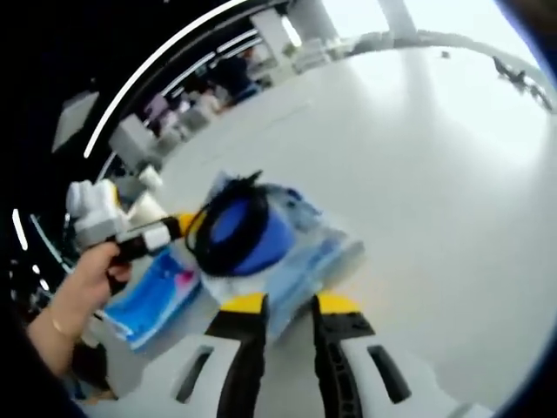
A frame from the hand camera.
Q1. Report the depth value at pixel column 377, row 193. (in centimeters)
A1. 15

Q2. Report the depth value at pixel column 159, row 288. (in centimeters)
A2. 17

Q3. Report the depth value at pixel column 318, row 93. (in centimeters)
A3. 39

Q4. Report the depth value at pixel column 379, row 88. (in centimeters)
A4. 29

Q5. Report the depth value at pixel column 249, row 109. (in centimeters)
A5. 60

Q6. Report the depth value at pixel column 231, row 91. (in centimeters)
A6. 197

